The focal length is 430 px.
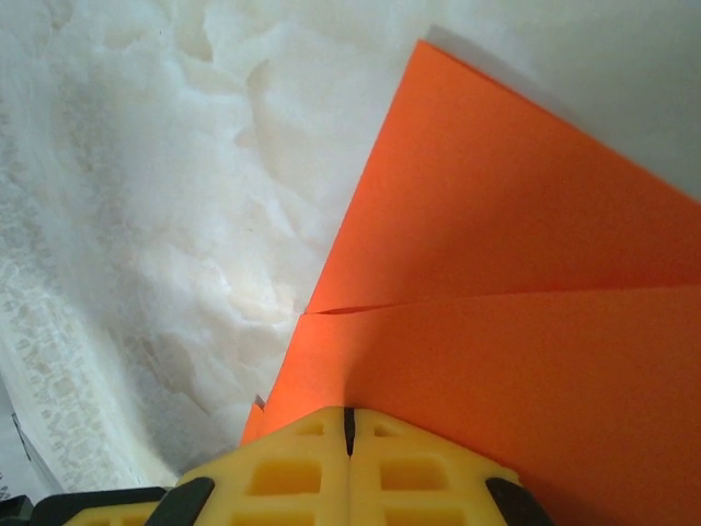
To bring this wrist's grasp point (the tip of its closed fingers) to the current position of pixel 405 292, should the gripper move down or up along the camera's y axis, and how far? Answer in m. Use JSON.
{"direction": "up", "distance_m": 0.031}

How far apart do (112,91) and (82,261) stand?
0.306 ft

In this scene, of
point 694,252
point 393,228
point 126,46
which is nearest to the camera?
point 694,252

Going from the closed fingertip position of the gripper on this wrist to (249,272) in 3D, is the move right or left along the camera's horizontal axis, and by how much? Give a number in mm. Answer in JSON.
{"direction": "left", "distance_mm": 25}

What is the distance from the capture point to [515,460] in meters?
0.067

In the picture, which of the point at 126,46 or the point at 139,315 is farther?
the point at 139,315

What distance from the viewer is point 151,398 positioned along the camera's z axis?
0.180 m

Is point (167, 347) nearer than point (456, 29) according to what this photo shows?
No

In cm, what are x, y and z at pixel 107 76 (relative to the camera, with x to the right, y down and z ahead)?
(-6.9, -5.5, 12.2)

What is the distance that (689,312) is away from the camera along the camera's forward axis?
0.048m

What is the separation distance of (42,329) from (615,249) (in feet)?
1.119

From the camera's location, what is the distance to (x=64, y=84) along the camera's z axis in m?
0.144

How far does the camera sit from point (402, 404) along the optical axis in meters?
0.080

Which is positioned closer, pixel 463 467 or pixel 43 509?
pixel 463 467

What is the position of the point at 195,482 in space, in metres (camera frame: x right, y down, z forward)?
(-0.023, 0.031, 0.062)

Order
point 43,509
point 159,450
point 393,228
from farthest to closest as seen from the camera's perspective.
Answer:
point 159,450, point 43,509, point 393,228

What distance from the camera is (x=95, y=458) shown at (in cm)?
29.9

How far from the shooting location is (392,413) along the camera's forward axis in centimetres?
8.2

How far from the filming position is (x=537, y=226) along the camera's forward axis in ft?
0.182

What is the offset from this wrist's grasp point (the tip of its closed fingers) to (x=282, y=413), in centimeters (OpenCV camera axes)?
(-1.8, 0.2, 1.7)

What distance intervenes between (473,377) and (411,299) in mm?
16

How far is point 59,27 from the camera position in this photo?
0.436ft

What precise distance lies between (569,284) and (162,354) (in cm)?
14.4

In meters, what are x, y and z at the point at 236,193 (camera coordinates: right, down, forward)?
(-0.026, -0.017, 0.098)

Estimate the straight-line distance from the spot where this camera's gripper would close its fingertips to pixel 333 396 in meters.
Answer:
0.009

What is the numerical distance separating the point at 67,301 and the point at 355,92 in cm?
22.2

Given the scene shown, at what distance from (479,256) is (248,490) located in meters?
0.048
